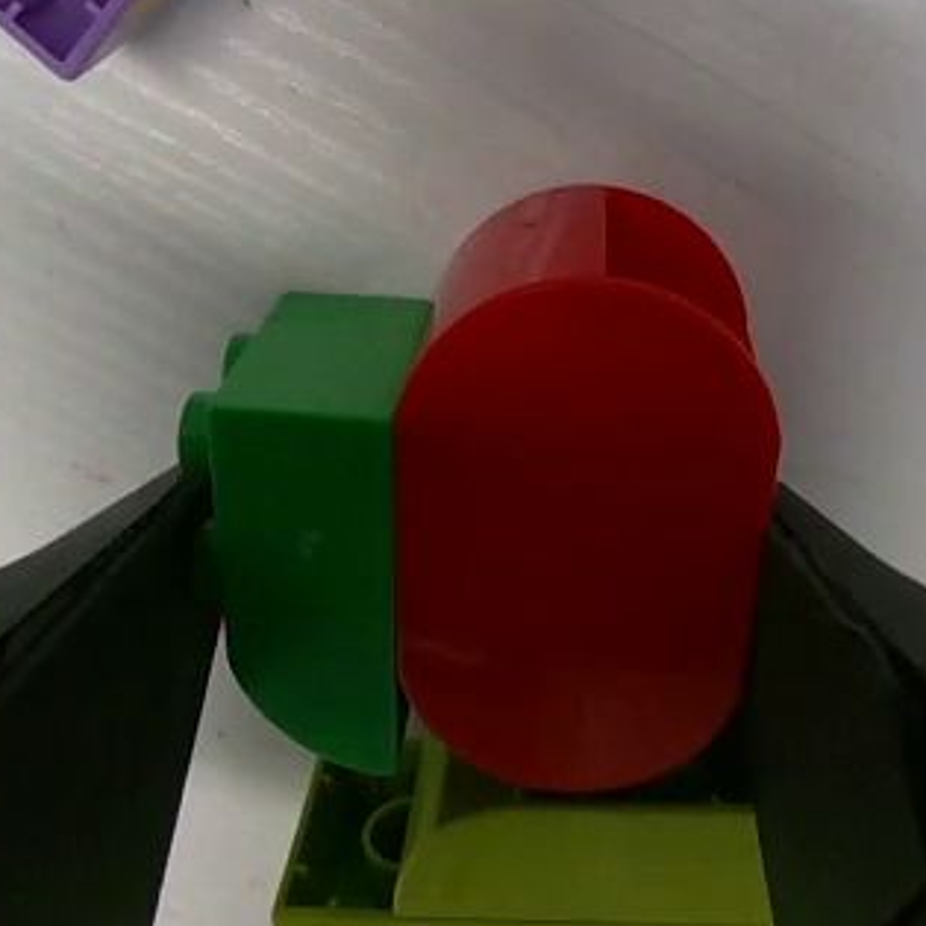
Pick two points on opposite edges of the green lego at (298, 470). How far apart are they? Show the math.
True size ~ 5.0 cm
Endpoints: (282, 728), (310, 296)
Size in pixels = sqrt((310 - 282)**2 + (728 - 296)**2) = 433 px
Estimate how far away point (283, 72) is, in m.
0.133
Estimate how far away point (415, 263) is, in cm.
14.2
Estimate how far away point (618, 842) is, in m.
0.137
